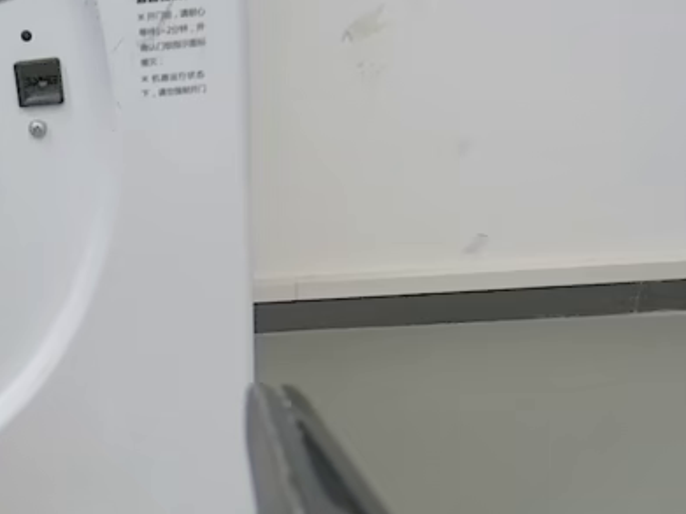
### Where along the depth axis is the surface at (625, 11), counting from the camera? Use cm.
106.8 cm.

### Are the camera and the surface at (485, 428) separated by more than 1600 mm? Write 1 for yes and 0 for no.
0

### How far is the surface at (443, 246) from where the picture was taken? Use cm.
Depth: 114.9 cm.

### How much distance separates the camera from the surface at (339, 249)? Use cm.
Roughly 112.8 cm from the viewpoint.

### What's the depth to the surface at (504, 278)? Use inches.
Looks like 46.0 in.

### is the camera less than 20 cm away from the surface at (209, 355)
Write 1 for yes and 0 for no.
0

